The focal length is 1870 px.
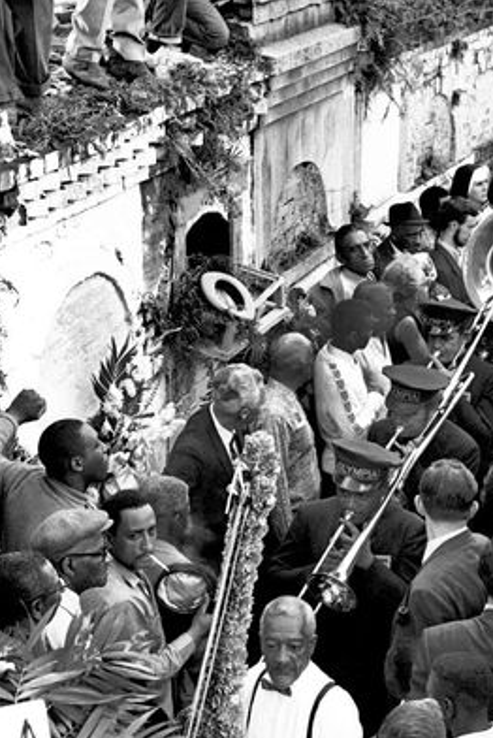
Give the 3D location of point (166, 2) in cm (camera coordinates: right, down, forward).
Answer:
(-42, -190, 969)

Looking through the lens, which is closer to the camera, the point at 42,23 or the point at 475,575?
the point at 475,575

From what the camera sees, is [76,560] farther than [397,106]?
No

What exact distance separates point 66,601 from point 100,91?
3.38 m

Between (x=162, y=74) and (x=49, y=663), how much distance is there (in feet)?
14.9

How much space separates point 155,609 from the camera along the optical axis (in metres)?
6.63

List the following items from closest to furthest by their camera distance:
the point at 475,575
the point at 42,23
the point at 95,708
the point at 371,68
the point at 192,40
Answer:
the point at 95,708 → the point at 475,575 → the point at 42,23 → the point at 192,40 → the point at 371,68

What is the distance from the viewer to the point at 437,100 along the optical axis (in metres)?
13.9

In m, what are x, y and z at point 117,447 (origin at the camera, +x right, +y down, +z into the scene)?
(-0.59, 0.36, 8.67)

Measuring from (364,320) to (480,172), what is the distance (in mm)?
3481

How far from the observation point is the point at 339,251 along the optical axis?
10.1 metres

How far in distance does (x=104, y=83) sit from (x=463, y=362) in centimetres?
216

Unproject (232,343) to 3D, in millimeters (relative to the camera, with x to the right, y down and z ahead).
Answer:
(-72, -130, 9550)

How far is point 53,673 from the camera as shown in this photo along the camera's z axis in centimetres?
549

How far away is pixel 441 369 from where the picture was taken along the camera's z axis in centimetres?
892

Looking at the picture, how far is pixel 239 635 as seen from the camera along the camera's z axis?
5.75 m

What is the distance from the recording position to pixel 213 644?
5.70m

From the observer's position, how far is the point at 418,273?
33.3ft

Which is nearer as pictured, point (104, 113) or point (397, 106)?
point (104, 113)

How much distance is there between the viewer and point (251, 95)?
33.0 ft

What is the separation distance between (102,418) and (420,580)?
8.76ft

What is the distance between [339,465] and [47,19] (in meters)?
2.58

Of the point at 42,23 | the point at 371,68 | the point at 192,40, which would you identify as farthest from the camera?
the point at 371,68
